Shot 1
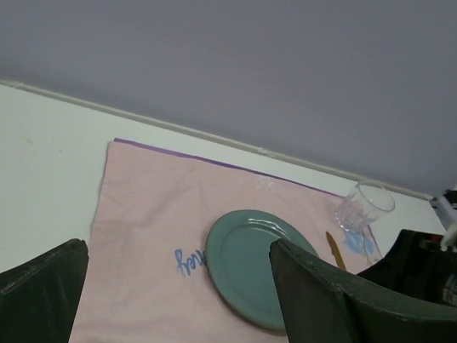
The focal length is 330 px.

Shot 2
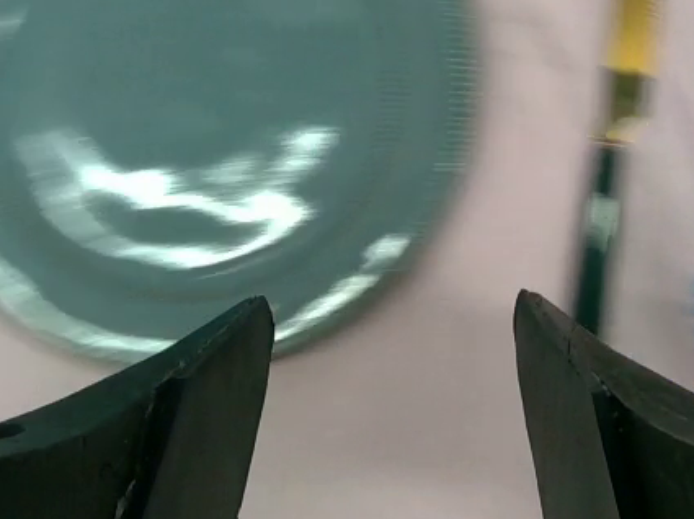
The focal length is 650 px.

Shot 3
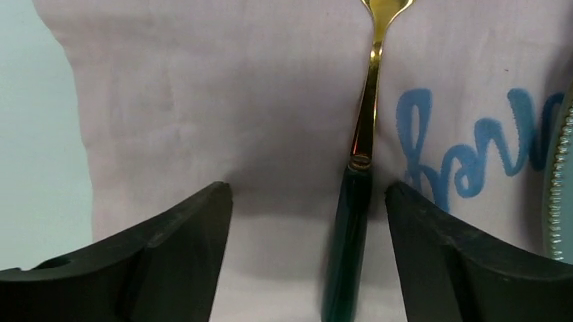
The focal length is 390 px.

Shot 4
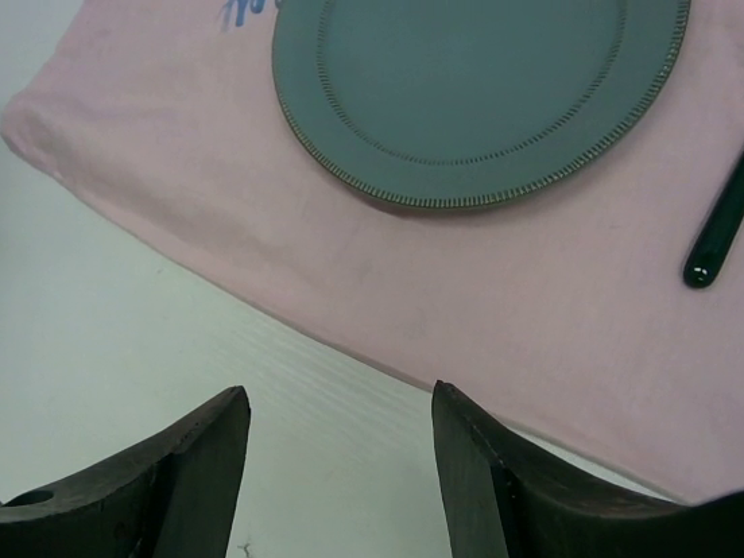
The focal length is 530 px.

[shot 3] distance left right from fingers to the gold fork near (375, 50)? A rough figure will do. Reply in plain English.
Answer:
The off-center distance of the gold fork near (375, 50) from the gripper centerline is 2 centimetres to the right.
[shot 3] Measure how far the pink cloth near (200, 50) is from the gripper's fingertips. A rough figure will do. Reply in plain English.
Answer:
The pink cloth near (200, 50) sits 6 centimetres from the gripper's fingertips.
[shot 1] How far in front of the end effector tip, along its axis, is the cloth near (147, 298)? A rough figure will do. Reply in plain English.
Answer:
Along the gripper's pointing direction, the cloth near (147, 298) lies ahead of the fingertips by 11 centimetres.
